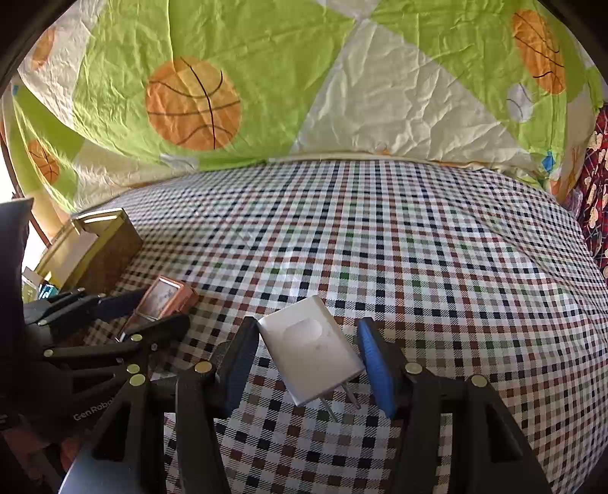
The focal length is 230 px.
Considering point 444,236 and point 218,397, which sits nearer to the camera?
point 218,397

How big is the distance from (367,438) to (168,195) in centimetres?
39.3

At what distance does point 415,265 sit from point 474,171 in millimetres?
231

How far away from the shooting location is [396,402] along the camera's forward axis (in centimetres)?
6.2

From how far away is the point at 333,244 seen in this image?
196 mm

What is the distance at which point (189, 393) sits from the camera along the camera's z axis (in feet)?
0.199

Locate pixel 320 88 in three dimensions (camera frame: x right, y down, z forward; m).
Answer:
(0.016, -0.212, 0.228)

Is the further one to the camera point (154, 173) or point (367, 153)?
point (154, 173)

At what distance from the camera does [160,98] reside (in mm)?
224

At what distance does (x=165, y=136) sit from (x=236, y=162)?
12.6cm

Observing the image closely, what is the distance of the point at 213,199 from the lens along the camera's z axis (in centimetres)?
28.2

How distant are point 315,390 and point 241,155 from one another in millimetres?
322

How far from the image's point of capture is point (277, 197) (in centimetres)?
26.1

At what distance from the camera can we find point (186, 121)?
257 mm

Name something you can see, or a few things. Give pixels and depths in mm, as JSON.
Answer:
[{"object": "white charger plug", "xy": [315, 349], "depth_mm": 102}]

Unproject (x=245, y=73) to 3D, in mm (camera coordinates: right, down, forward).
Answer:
(-77, -234, 214)

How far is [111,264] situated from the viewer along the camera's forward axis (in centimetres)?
18.8

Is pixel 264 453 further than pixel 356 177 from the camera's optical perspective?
No
